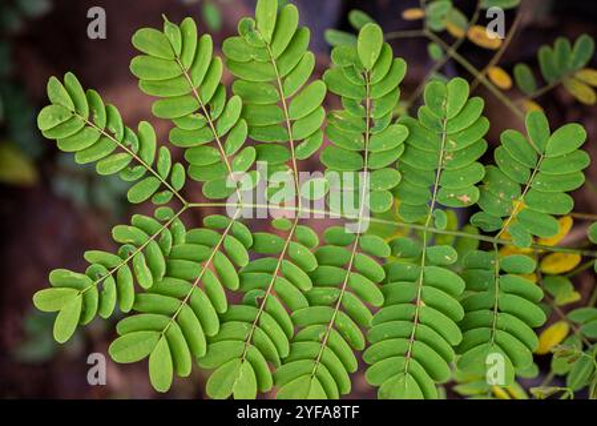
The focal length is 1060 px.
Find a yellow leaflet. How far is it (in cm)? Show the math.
Position in the image: (560, 262)
Opposite edges: (541, 266), (581, 258)
Span in pixels = √((581 - 541)² + (266 - 258)²) = 41 px
True span ≈ 1.9 cm
Distance = focal length × true span / span in pixels = 1060 × 1.9 / 41 = 49.1 cm
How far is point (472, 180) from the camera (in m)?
0.41
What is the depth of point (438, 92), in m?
0.41
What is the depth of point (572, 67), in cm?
57.1
